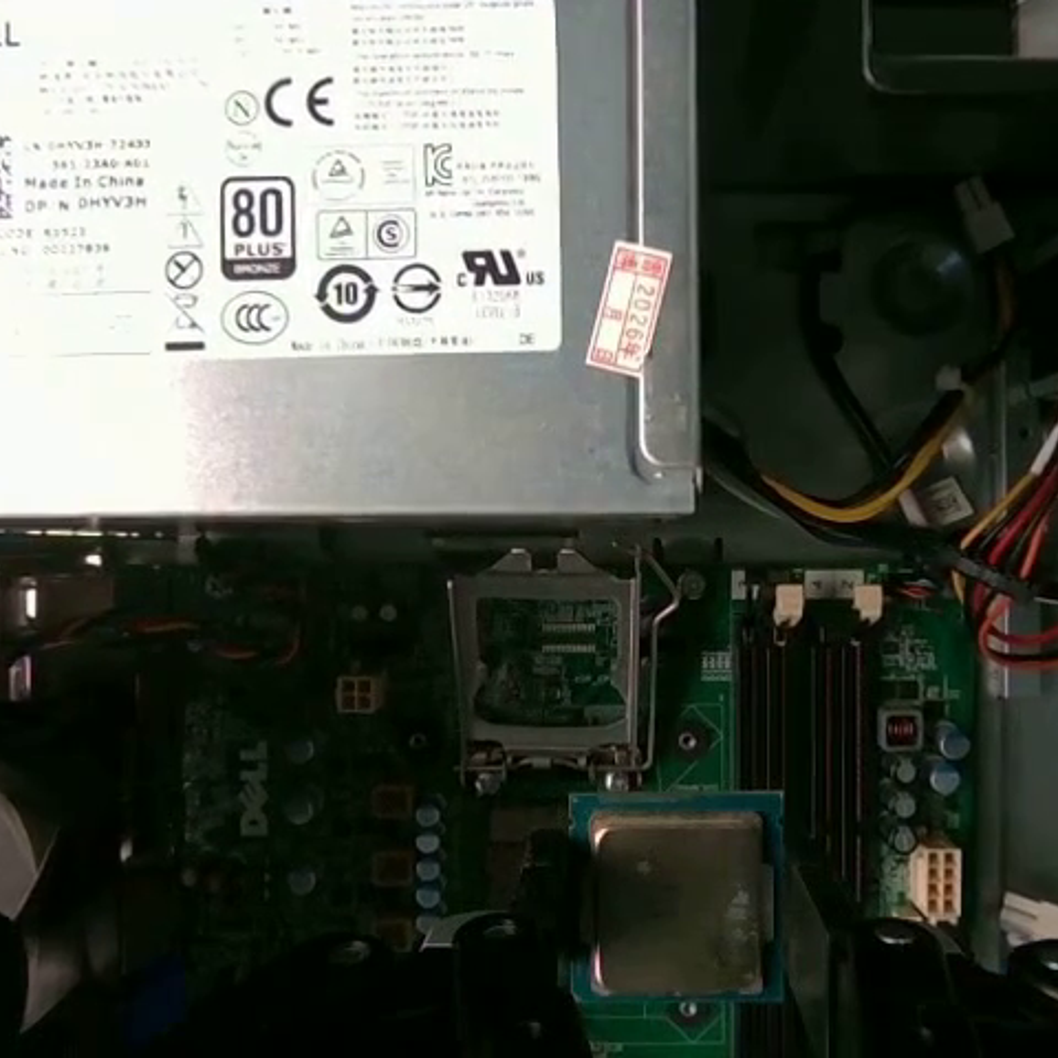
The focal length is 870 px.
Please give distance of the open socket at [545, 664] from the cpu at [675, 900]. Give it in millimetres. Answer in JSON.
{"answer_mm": 99}
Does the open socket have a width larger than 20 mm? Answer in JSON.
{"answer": true}
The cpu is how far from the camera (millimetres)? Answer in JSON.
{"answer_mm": 154}
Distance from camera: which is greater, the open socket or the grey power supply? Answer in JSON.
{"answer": "open socket"}
